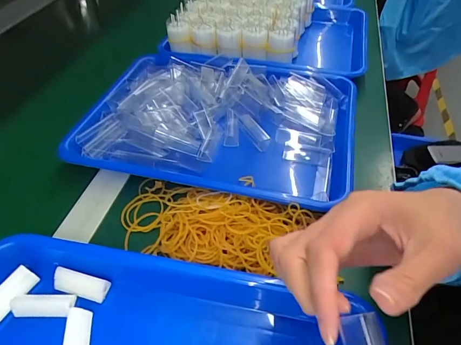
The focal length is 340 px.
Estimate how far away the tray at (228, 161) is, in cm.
43.6
